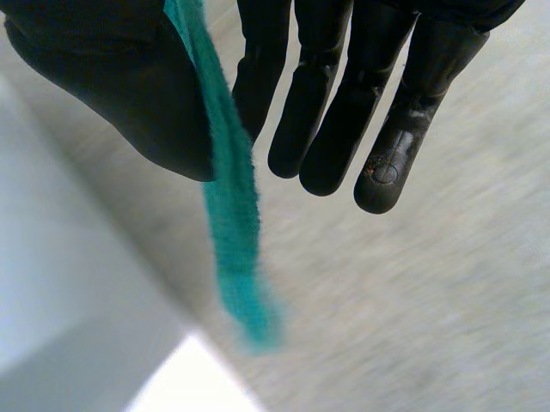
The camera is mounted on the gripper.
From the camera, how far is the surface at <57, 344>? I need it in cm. 37.1 cm.
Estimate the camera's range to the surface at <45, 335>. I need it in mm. 367 mm.
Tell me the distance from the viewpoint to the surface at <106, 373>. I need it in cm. 39.9 cm.
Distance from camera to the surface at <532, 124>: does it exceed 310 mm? Yes.
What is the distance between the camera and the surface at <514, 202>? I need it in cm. 53.9 cm.
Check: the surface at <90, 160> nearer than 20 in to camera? No.
